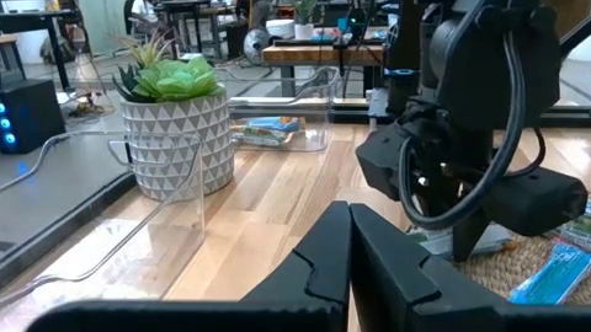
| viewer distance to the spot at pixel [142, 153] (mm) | 496 |
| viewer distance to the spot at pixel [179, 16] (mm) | 5085 |
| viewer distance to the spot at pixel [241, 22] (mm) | 5306 |
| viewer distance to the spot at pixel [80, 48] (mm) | 5093 |
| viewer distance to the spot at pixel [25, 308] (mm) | 351 |
